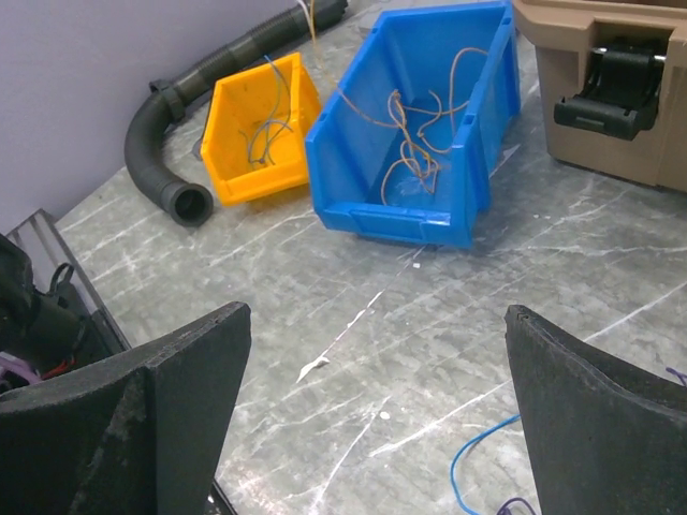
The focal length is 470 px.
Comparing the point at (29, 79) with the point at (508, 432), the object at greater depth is the point at (29, 79).
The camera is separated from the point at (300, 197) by fifty-six centimetres.
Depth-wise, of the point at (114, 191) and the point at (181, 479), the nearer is the point at (181, 479).
